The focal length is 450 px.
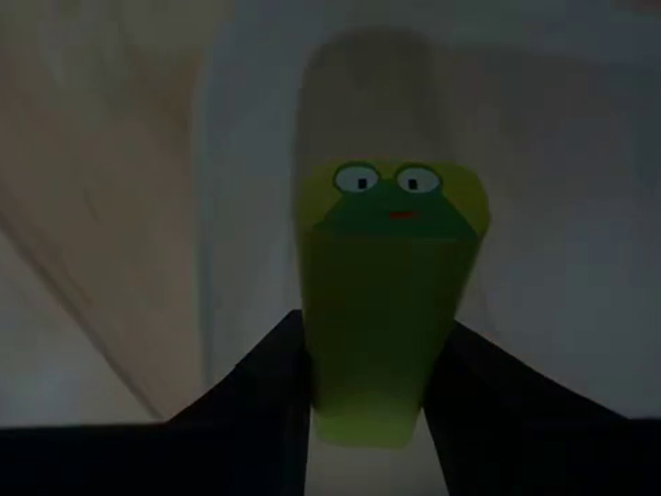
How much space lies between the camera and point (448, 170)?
65mm

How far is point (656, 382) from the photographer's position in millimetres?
159

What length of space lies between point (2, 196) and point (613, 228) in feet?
0.59

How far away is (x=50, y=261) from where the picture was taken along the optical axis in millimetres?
141

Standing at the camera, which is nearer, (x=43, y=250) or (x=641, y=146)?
(x=641, y=146)

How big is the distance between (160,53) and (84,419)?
147 mm

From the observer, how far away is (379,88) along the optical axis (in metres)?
0.11

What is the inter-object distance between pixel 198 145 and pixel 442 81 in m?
0.07

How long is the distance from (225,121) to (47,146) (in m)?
0.05

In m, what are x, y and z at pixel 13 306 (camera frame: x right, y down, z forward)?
(-0.109, 0.020, 0.151)

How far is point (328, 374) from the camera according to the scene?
8.5cm

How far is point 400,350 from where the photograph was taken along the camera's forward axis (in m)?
0.08

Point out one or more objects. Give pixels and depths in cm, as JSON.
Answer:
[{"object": "smooth yellow-green block", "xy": [382, 310], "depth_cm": 7.1}]

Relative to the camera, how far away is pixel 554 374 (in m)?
0.16

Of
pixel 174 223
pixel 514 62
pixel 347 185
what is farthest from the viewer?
pixel 174 223

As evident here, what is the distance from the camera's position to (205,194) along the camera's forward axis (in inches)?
5.08

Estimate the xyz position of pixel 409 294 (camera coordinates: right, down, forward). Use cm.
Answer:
(1.2, 0.7, 6.8)

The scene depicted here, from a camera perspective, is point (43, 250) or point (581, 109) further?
point (43, 250)
